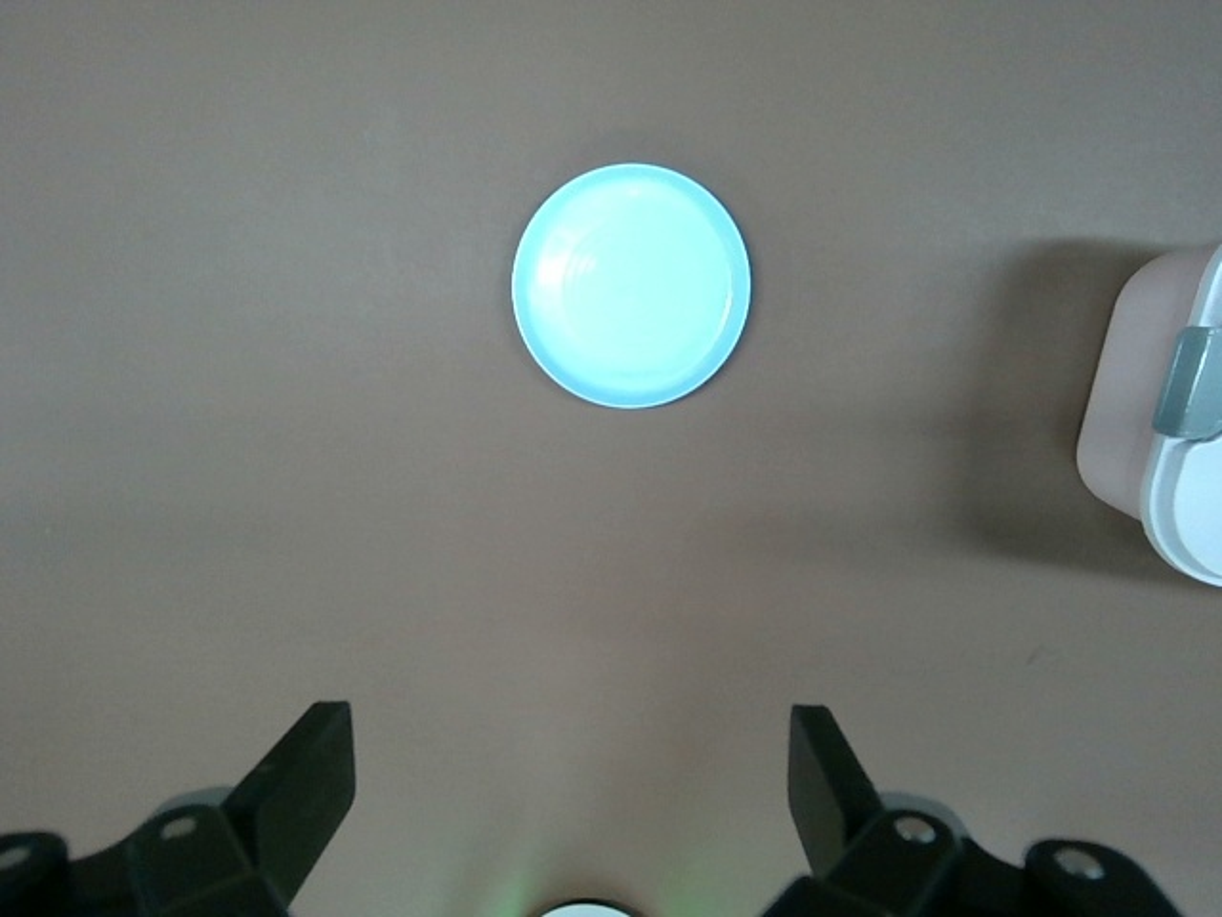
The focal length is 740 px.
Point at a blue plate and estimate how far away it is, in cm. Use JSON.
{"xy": [631, 266], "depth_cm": 57.5}
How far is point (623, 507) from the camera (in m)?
0.622
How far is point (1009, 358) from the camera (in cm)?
57.7
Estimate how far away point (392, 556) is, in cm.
64.5
